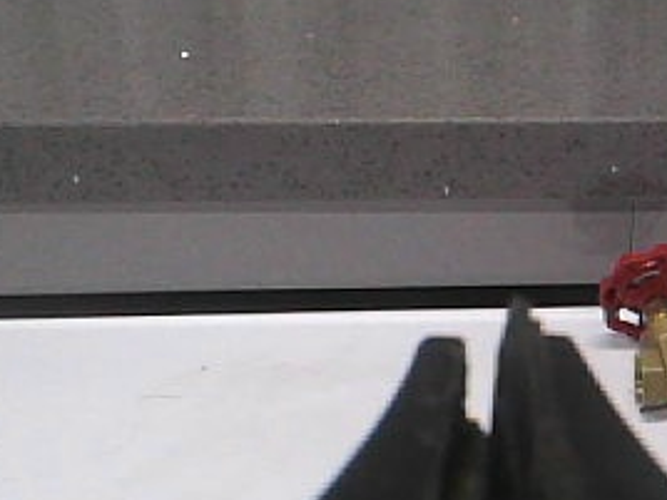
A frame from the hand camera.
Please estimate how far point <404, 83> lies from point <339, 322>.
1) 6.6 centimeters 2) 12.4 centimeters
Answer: 2
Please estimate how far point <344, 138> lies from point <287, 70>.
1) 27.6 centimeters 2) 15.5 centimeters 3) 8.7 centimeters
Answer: 3
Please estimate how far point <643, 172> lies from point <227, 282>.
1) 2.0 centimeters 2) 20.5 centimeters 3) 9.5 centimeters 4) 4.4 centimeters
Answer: 2
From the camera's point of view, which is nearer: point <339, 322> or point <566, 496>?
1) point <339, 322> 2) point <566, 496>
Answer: 2
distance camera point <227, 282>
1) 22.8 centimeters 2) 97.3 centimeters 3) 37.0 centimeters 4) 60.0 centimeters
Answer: 4
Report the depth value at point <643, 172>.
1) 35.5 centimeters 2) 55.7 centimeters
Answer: 2
